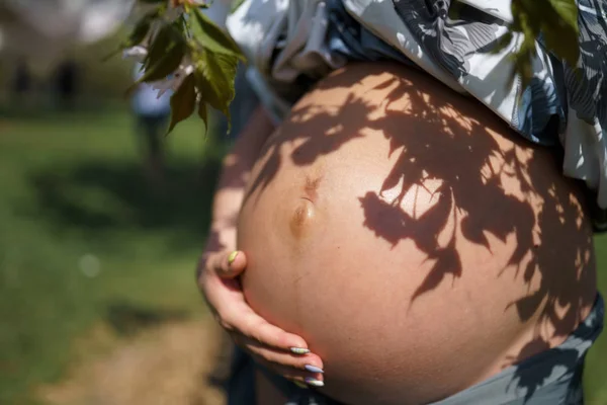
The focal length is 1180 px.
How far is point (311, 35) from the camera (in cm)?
123.3
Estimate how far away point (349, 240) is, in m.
1.148
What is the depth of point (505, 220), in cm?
113.8
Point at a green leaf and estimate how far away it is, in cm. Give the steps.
Pixel: (217, 80)
Endpoints: (213, 53), (228, 120)
Size in pixels = √((228 - 213)² + (120 - 53)²) = 69 px
True size ≈ 6.0 cm
Depth = focal length × true size / size in pixels = 1180 × 6.0 / 69 = 102.6 cm
